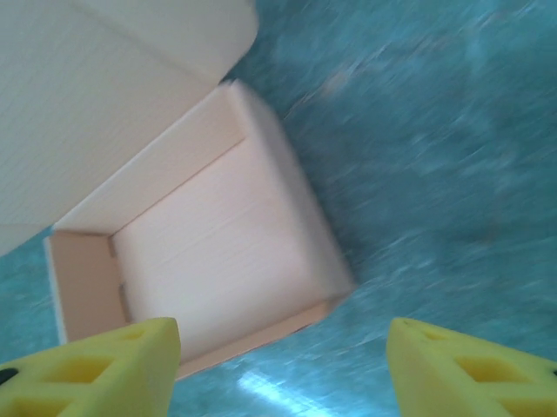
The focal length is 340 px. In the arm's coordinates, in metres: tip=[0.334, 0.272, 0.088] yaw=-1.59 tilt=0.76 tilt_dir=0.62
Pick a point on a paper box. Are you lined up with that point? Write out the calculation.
Paper box: pixel (218, 252)
Going straight down, the gripper lands at: (360, 301)
Error right in the image ≈ -0.080 m
Error up in the image ≈ 0.021 m
Image right, in the arm's axes = (cos(yaw), sin(yaw)) = (cos(-1.59), sin(-1.59)) = (-0.019, -1.000)
Image up, in the arm's axes = (-sin(yaw), cos(yaw)) = (1.000, -0.019)
Move = error right · image right + error up · image up = -0.080 · (-0.019, -1.000) + 0.021 · (1.000, -0.019) = (0.023, 0.080) m
Target = tip + move = (0.334, 0.272) + (0.023, 0.080) = (0.357, 0.352) m
Length of the move = √(0.023² + 0.080²) = 0.083 m
Lined up (within 0.02 m)? 0.083 ≥ 0.02, so no
